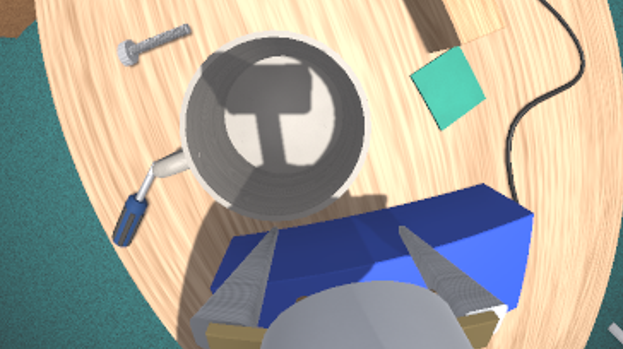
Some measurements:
| the screwdriver located at (132, 214) sideways distance from gripper (m; positive means right) | -0.154 |
| end effector centering move for the mug located at (272, 127) (m; count right and down as positive) | [-0.042, -0.051] |
| the bolt located at (132, 50) left/right of gripper | left |
| fingertip-to-block located at (456, 9) distance (m) | 0.145 |
| fingertip plane to pixel (348, 38) (m) | 0.056 |
| fingertip plane to the bolt located at (132, 50) (m) | 0.038 |
